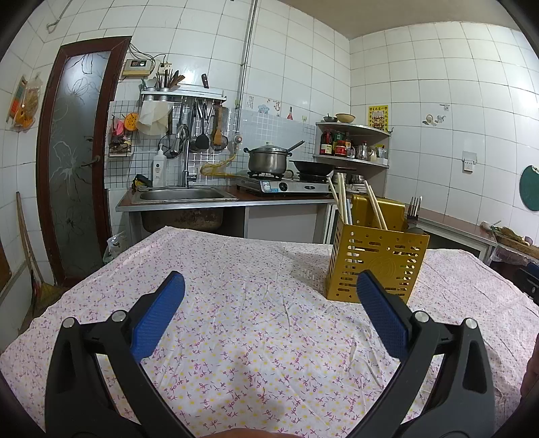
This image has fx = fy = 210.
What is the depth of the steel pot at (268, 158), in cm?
130.7
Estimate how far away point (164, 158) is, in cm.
118.2
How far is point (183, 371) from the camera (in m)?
0.151
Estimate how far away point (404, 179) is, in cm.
161.5
